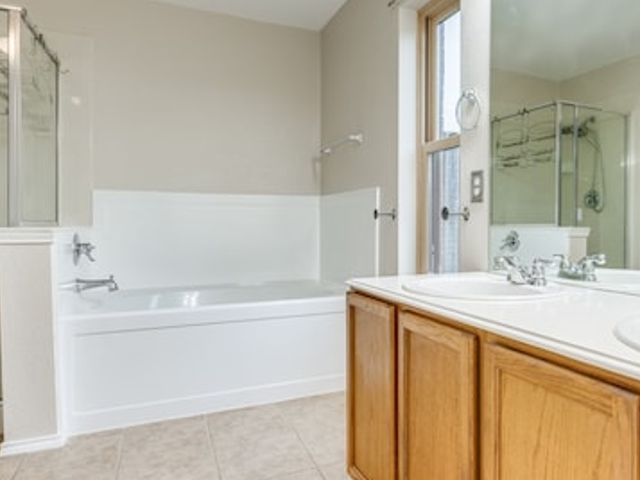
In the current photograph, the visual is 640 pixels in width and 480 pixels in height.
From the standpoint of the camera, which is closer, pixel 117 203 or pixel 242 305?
pixel 242 305

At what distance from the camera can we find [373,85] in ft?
9.66

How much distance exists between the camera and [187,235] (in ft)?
12.4

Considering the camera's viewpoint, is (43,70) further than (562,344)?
Yes

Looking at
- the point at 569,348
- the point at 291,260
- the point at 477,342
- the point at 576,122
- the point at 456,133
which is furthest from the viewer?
the point at 291,260

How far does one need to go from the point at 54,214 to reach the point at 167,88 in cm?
113

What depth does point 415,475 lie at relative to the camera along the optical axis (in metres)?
1.23

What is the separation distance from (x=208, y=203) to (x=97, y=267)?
825 mm

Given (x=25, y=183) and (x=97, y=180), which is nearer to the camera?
(x=25, y=183)

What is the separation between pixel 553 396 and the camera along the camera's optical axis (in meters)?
0.76

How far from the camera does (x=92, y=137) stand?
353cm

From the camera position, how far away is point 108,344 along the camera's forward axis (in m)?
2.52

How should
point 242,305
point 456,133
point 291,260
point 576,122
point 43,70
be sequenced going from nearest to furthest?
point 576,122 → point 456,133 → point 242,305 → point 43,70 → point 291,260

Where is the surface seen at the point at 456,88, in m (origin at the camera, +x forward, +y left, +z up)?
(2.30, -0.70, 0.77)

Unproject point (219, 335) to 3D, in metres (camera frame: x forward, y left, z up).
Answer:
(2.63, 0.48, -0.49)

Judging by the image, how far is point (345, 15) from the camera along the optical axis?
3.41 meters

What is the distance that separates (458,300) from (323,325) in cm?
167

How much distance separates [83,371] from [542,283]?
2.12 metres

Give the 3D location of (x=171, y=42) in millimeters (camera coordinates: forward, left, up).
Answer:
(3653, 1023, 1434)

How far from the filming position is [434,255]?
8.10ft

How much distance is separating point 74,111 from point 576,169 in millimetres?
3235

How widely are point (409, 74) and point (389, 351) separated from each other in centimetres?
180

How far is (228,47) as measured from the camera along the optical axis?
12.4ft
